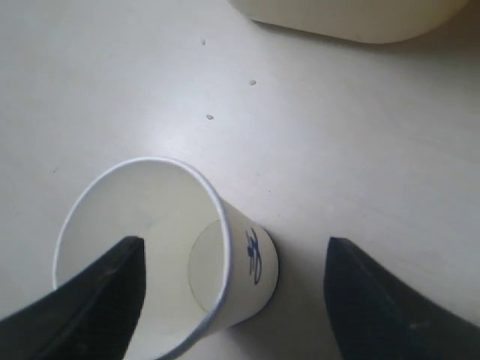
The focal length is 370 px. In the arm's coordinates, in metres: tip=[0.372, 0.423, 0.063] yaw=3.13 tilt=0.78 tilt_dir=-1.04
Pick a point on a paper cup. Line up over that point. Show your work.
Paper cup: pixel (161, 252)
Going straight down, the gripper lands at: (237, 262)
Offset right in the picture ≈ -0.069 m
Offset up in the picture ≈ 0.007 m
Picture right, in the arm's axes = (cos(yaw), sin(yaw)) = (cos(3.13), sin(3.13)) = (-1.000, 0.012)
Picture up, in the arm's axes = (-sin(yaw), cos(yaw)) = (-0.012, -1.000)
Move = offset right × picture right + offset up × picture up = -0.069 × (-1.000, 0.012) + 0.007 × (-0.012, -1.000) = (0.069, -0.008) m
New position = tip + move = (0.372, 0.423) + (0.069, -0.008) = (0.441, 0.415) m
Distance to move = √(0.069² + (-0.008)²) = 0.069 m
Lined up before the move (within 0.02 m)? 0.069 ≥ 0.02, so no
